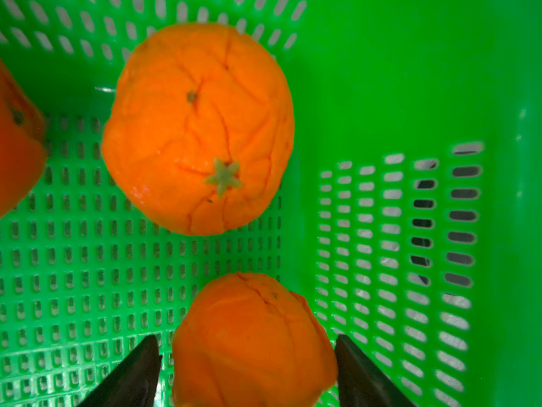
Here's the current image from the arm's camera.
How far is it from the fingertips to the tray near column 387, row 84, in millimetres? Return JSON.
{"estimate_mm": 111}
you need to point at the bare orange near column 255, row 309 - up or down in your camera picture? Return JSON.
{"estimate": "up"}
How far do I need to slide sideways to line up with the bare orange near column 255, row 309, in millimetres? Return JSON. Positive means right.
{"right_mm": 4}
